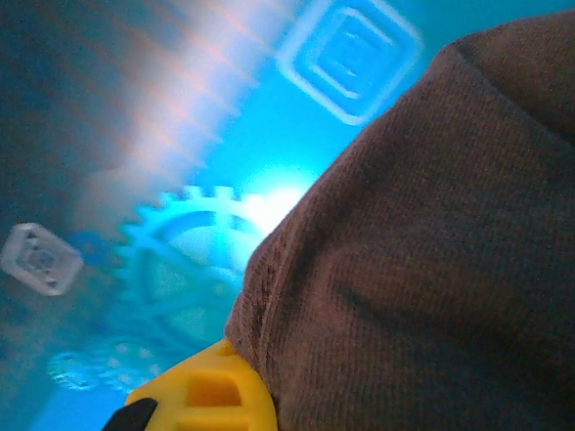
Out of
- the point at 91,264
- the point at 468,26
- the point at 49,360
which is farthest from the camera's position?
the point at 49,360

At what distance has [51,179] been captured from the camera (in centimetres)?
46.5

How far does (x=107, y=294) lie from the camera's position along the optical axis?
0.527 meters

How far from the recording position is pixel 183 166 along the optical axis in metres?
0.445

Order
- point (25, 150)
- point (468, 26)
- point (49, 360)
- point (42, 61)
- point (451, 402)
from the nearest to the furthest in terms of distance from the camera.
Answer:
point (451, 402) < point (468, 26) < point (42, 61) < point (25, 150) < point (49, 360)

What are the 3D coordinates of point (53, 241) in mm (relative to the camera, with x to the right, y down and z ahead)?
(-311, 35, 500)

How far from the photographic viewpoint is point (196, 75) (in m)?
0.404

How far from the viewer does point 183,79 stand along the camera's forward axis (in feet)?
1.333

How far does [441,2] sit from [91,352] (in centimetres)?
63.8

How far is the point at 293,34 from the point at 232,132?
4.71 inches

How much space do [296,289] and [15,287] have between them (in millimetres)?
611

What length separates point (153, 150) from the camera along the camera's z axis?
0.440 m

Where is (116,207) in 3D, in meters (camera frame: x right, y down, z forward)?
(-0.213, -0.010, 0.473)

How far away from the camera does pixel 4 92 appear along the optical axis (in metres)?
0.426

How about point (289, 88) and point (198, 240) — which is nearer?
point (289, 88)

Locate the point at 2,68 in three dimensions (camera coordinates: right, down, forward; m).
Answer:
(-0.317, -0.163, 0.416)

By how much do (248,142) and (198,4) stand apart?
0.146 metres

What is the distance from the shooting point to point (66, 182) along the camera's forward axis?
18.30 inches

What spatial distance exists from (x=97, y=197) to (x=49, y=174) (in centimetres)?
6.4

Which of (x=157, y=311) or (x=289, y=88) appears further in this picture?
(x=157, y=311)

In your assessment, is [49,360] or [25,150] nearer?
[25,150]

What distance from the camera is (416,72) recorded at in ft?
1.260

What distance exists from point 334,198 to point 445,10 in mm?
373
